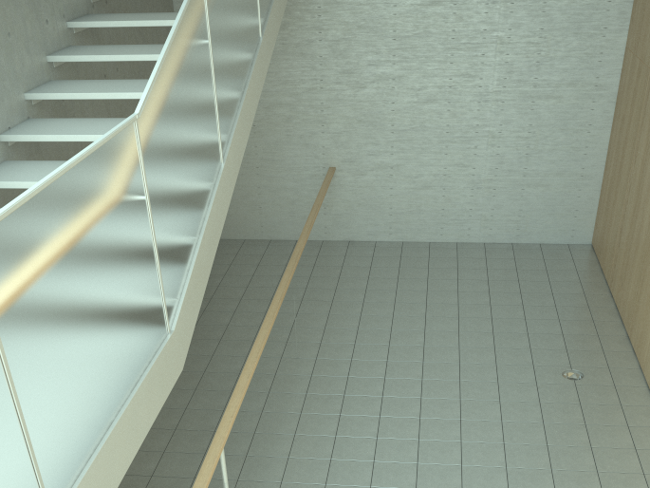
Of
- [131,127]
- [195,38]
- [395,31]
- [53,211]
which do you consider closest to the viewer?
[53,211]

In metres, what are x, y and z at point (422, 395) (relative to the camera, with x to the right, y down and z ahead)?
(0.82, 1.22, 6.72)

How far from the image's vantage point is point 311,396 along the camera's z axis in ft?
22.2

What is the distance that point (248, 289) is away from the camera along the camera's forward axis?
8.98 metres

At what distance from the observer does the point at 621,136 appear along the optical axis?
8988 mm

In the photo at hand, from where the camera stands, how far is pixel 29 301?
106 inches

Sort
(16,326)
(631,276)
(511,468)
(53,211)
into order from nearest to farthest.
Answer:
(16,326) → (53,211) → (511,468) → (631,276)

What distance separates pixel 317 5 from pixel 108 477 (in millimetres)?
7165

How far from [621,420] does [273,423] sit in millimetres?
2751

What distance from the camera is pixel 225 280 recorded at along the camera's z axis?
9.22 meters

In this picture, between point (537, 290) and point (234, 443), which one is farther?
point (537, 290)

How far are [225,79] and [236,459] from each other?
8.33ft

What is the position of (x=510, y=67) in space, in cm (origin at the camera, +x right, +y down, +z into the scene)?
(194, -174, 947)

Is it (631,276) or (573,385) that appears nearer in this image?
(573,385)

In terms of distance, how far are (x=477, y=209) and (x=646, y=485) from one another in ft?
16.3

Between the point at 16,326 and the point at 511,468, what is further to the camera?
the point at 511,468

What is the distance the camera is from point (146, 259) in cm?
385

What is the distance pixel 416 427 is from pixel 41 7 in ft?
13.3

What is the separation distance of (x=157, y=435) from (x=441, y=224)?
16.4 feet

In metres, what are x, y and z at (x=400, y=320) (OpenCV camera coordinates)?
(0.75, 0.73, 8.12)

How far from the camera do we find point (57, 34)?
675 centimetres

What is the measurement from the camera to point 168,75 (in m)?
4.29

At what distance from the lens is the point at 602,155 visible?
9.62m
